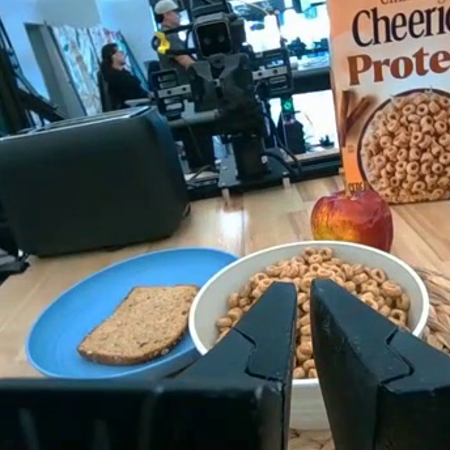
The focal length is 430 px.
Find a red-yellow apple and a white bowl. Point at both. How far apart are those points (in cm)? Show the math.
Red-yellow apple: at (349, 216), depth ≈ 37.3 cm
White bowl: at (309, 416), depth ≈ 23.8 cm
Difference in the image plane ≈ 12.3 cm
Depth difference = 37.3 - 23.8 = 13.5 cm
Straight-line distance = √(difference in the image plane² + depth difference²) = √(12.3² + 13.5²) = 18.3 cm
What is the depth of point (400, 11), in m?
0.507
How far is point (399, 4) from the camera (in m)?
0.503
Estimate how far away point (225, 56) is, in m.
0.548
